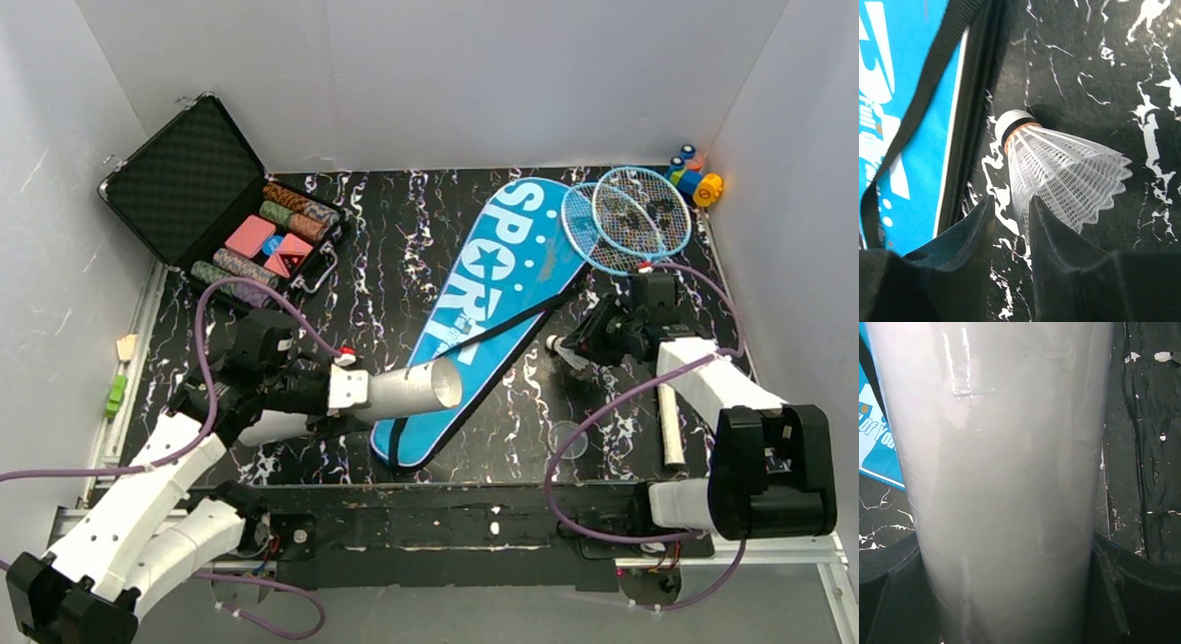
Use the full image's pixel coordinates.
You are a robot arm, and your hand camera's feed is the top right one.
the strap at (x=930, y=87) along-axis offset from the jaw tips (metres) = 0.093
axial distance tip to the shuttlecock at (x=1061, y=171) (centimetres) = 0.8
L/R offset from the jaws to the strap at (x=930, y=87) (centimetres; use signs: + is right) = -5.8
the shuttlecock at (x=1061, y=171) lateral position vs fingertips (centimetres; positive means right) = 2.5
